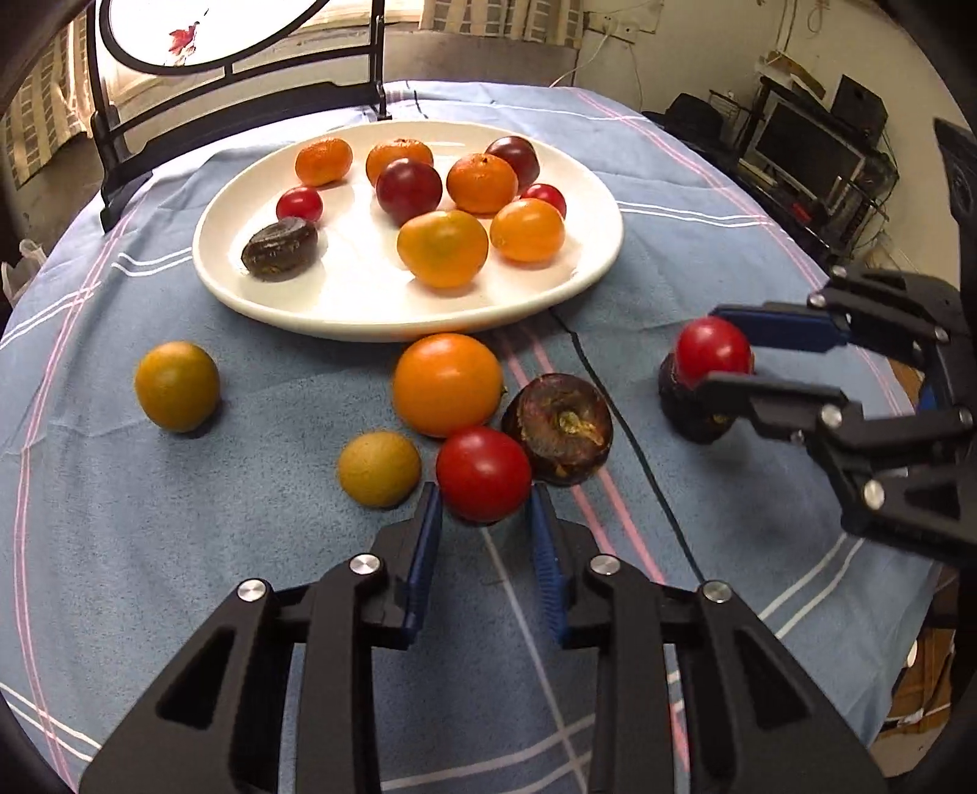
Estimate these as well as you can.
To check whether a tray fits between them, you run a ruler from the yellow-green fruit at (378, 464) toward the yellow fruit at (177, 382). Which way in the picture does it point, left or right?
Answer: left
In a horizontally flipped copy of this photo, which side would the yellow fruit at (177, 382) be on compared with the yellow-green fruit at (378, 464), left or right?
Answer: right
